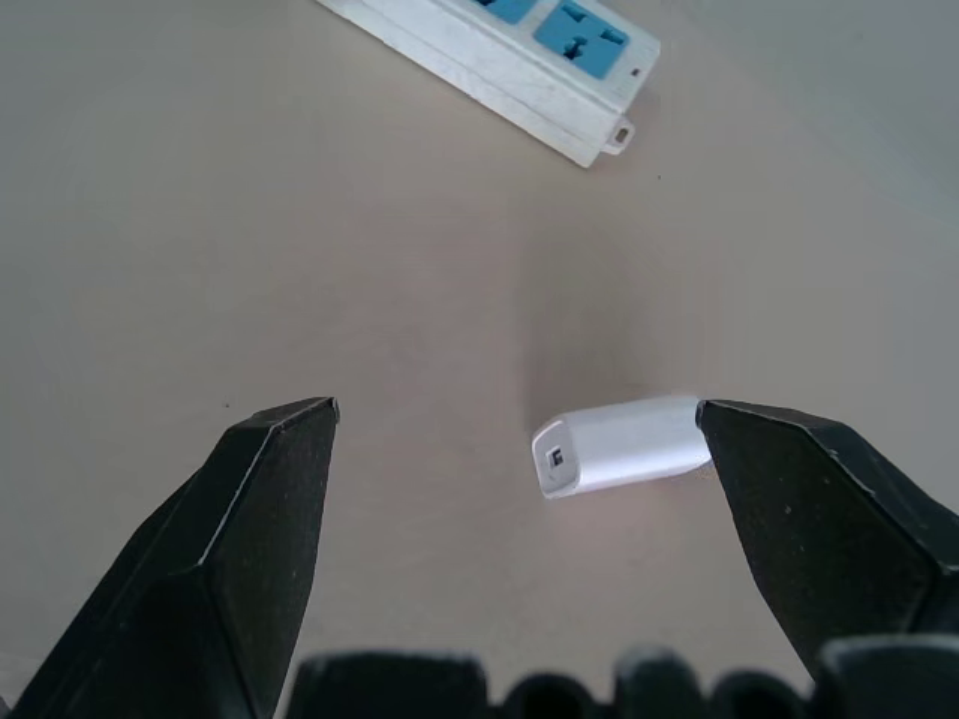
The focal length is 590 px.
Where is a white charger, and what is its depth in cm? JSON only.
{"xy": [645, 441], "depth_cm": 18.9}
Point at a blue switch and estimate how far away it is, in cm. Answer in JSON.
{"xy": [574, 33], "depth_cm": 24.9}
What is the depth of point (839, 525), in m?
0.068
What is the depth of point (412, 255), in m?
0.233
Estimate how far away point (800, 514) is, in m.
0.075
